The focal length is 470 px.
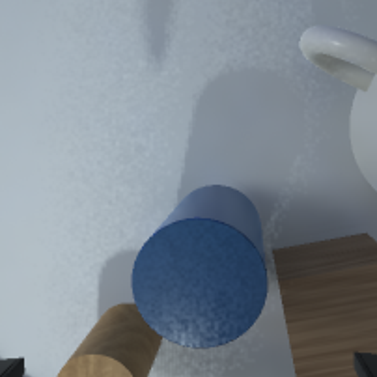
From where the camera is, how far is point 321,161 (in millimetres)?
229

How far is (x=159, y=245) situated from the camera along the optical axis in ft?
0.52

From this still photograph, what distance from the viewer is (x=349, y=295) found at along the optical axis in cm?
18.6

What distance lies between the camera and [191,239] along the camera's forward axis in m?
0.16

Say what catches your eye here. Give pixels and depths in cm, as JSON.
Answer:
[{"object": "cylinder", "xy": [204, 270], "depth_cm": 15.6}, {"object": "cube", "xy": [340, 306], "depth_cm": 18.8}]

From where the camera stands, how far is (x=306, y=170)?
0.23 metres
